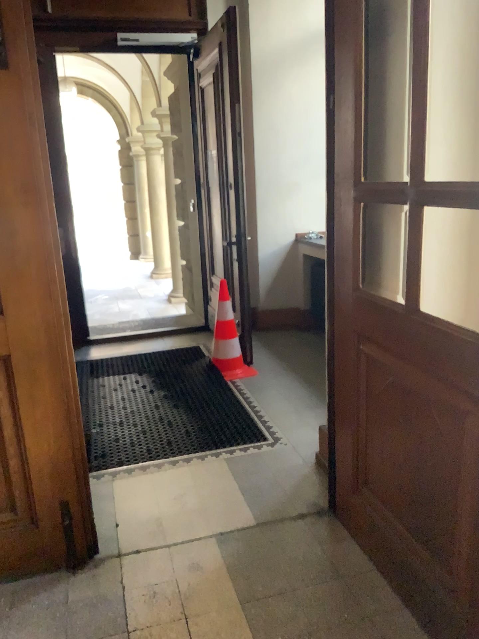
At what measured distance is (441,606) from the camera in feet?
5.41

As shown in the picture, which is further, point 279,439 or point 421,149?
point 279,439

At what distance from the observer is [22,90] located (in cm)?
175

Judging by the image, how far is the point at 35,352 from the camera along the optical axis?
1.91 meters

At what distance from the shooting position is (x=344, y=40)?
75.4 inches

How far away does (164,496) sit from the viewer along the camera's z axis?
2.58 meters

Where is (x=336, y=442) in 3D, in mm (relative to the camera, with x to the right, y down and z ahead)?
(421, 554, 2291)

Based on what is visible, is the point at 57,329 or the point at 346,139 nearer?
the point at 57,329

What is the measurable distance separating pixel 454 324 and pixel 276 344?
3.36 metres

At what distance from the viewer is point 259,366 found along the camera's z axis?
4289mm

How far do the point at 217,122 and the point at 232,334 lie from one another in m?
1.71

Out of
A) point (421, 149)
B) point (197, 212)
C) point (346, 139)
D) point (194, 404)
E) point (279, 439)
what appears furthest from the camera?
point (197, 212)

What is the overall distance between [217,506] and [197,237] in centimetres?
286

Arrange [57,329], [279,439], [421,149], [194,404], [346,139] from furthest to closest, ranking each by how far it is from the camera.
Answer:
[194,404] > [279,439] > [346,139] > [57,329] > [421,149]

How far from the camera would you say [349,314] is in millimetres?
2078

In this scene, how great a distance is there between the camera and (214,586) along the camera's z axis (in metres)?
2.00

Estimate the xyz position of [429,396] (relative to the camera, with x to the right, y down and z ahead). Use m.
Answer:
(0.57, 0.25, 1.60)

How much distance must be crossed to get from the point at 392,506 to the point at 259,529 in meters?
0.68

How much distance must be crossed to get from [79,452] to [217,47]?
3.32 metres

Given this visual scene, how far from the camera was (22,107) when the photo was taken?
175cm

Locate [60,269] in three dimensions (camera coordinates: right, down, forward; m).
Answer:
(-0.63, -0.15, 1.89)

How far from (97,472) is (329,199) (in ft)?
5.87

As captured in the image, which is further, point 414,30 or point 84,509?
point 84,509
